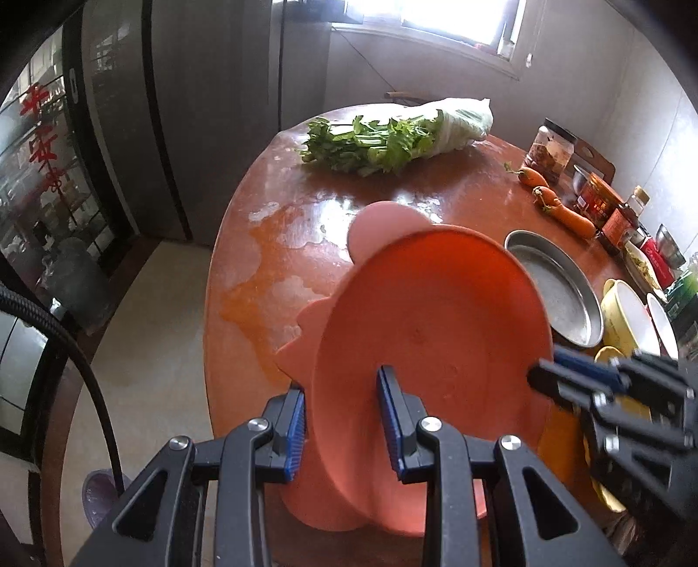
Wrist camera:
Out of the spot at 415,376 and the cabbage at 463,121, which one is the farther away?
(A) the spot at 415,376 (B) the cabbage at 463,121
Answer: B
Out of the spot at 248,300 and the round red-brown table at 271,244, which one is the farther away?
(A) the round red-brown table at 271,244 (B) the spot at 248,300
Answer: A
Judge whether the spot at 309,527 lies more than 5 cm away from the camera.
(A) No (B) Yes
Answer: B
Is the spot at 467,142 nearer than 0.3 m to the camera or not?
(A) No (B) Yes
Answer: A
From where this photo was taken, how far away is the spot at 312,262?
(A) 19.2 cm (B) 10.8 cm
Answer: A
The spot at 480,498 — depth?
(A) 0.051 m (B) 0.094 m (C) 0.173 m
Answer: B
